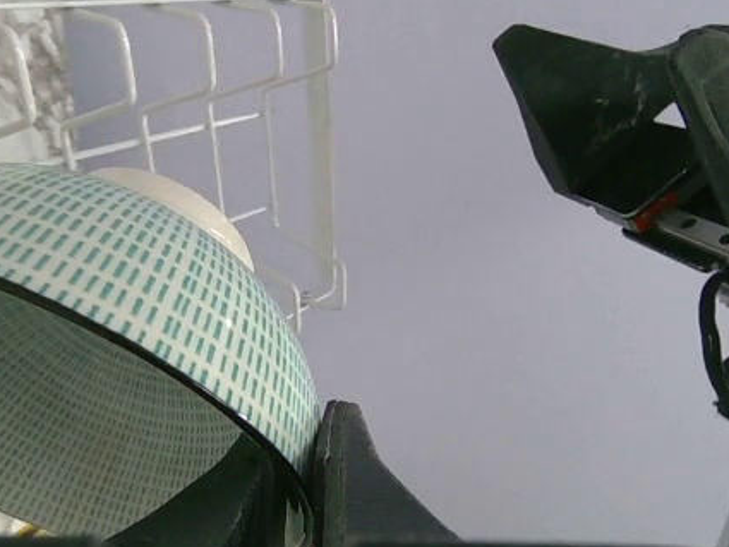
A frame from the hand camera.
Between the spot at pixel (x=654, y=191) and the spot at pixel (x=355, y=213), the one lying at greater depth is the spot at pixel (x=355, y=213).
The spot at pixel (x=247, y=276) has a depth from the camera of 12 centimetres.
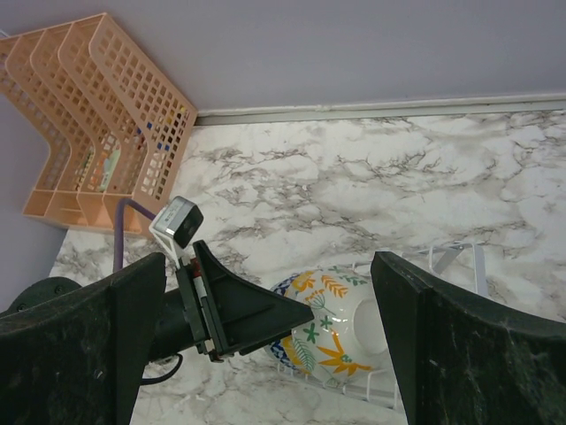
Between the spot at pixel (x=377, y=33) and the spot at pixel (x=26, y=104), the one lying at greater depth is the spot at pixel (x=26, y=104).
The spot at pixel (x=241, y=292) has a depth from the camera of 31 centimetres.
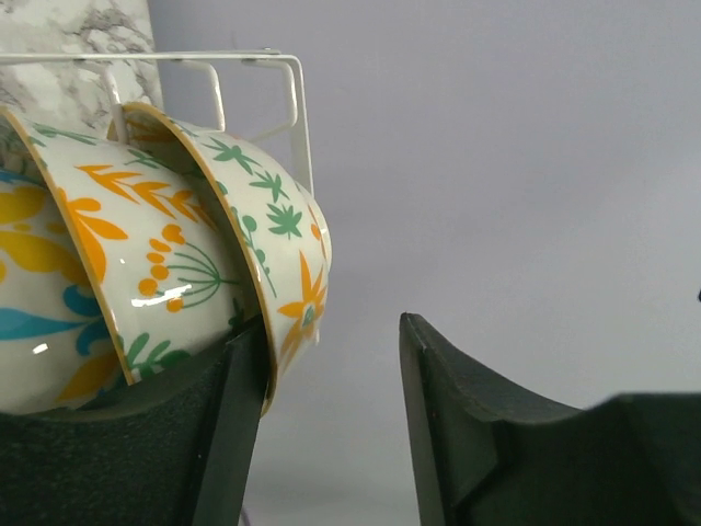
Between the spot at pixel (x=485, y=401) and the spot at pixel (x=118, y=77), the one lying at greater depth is the spot at pixel (x=118, y=77).
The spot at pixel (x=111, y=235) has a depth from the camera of 10 centimetres.
